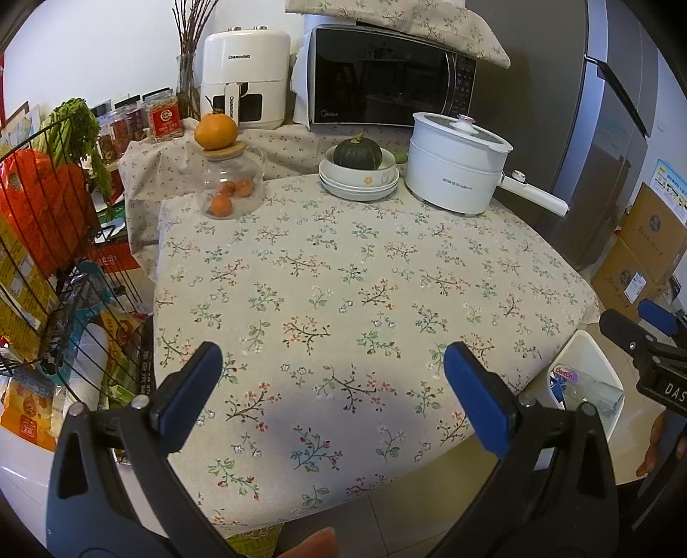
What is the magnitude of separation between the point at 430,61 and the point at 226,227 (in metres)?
0.575

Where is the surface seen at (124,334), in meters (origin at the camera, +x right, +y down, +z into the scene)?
(-0.300, 0.089, 0.283)

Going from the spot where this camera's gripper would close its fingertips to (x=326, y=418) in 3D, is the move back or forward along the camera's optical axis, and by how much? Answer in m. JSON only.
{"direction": "forward", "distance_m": 0.087}

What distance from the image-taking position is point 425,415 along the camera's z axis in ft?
0.721

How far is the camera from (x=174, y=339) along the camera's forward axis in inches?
10.22

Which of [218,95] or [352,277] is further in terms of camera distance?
[218,95]

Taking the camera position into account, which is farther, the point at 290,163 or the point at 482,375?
the point at 290,163

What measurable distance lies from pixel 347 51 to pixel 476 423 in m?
0.608

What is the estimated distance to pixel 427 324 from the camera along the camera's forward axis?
0.302 m

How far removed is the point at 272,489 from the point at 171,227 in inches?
17.20

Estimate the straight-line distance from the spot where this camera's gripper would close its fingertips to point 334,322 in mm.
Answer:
170

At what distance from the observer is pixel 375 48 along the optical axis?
1.328 feet

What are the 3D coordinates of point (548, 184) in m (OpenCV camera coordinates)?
(0.565, -0.229, 0.495)

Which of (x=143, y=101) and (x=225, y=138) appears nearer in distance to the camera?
(x=225, y=138)

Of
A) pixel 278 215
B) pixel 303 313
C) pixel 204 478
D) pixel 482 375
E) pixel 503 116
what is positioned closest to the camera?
pixel 482 375

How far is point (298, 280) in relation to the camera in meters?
0.343

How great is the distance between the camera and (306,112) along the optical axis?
53.4 centimetres

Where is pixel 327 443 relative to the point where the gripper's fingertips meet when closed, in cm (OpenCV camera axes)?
(-0.5, 11.8, 7.0)

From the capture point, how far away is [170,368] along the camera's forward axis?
0.234 meters

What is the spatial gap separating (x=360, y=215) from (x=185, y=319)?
1.085ft

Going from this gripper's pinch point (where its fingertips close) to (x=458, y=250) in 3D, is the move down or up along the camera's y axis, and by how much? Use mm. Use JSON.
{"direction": "up", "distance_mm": 70}

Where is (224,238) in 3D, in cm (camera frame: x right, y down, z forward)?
(-17.5, -5.4, 39.6)

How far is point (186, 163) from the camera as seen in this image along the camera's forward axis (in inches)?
20.46

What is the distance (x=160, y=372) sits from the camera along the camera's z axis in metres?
0.227

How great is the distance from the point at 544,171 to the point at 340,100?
55.6 cm

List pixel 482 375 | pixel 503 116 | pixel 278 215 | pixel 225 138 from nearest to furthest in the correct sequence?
pixel 482 375 → pixel 225 138 → pixel 278 215 → pixel 503 116

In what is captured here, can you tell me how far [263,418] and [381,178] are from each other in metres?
0.423
